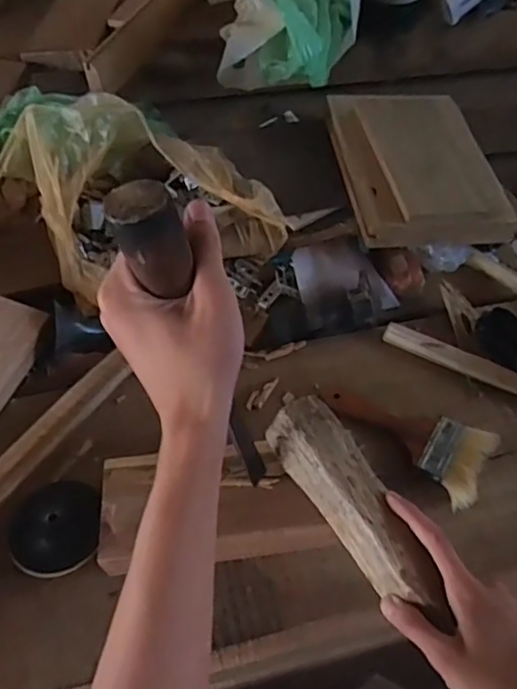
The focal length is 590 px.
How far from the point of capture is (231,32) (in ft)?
2.896

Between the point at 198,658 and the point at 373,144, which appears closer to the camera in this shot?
the point at 198,658

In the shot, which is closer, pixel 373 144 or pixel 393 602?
pixel 393 602

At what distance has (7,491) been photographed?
573 millimetres

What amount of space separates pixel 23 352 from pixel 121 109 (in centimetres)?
30.8

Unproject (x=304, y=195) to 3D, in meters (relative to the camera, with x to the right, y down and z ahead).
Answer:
(0.062, -0.197, 0.771)

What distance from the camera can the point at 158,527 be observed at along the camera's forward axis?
307 mm

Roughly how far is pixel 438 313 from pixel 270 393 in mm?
237

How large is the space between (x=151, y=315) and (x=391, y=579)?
287 millimetres

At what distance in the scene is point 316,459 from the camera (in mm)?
486

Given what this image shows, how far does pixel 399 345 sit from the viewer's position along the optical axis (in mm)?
678

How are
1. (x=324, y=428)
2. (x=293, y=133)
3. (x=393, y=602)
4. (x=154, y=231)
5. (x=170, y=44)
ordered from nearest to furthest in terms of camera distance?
(x=154, y=231) < (x=393, y=602) < (x=324, y=428) < (x=293, y=133) < (x=170, y=44)

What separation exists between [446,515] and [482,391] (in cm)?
15.3

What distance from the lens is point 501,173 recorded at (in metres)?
1.326

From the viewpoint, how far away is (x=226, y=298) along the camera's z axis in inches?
12.75

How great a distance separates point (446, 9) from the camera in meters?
0.941

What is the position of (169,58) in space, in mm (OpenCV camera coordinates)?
(-153, -494, 1018)

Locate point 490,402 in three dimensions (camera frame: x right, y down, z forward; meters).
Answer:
(0.253, 0.063, 0.627)

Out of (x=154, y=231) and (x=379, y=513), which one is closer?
(x=154, y=231)

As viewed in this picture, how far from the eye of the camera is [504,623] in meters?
0.409

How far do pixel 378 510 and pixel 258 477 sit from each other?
0.114 meters

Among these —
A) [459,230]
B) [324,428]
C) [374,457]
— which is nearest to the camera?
[324,428]

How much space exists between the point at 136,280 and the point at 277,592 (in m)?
0.334
